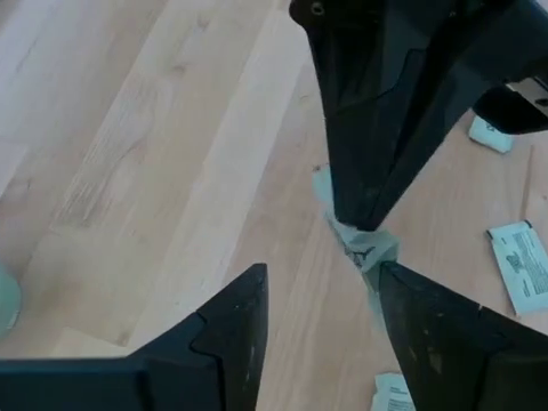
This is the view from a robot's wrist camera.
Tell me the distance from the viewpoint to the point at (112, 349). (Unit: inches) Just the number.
9.8

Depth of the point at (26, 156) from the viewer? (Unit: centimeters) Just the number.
30.1

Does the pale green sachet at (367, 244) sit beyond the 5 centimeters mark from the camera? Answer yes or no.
yes

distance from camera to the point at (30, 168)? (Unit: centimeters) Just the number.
29.8

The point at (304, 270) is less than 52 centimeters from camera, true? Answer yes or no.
yes

